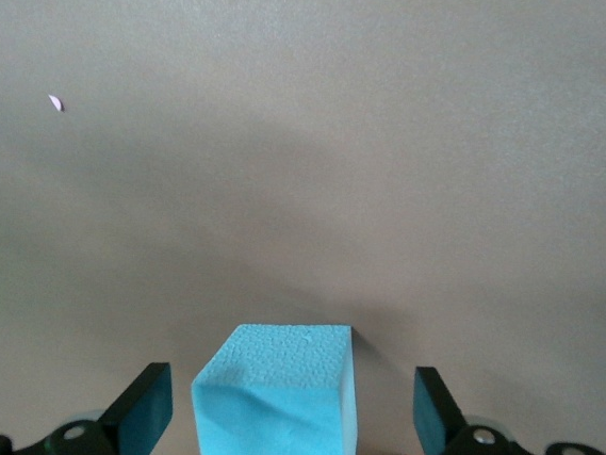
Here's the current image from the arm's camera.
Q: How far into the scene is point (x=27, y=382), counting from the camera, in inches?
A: Point (x=27, y=382) sits about 9.9 inches away.
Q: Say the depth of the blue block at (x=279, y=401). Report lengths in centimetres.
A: Approximately 15.2 centimetres.
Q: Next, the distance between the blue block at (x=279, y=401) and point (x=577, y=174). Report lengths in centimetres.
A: ~15.3 centimetres
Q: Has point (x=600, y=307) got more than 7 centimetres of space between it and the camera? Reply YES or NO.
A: YES
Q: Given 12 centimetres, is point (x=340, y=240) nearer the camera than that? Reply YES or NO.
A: NO
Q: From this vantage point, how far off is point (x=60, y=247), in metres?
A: 0.228 metres.
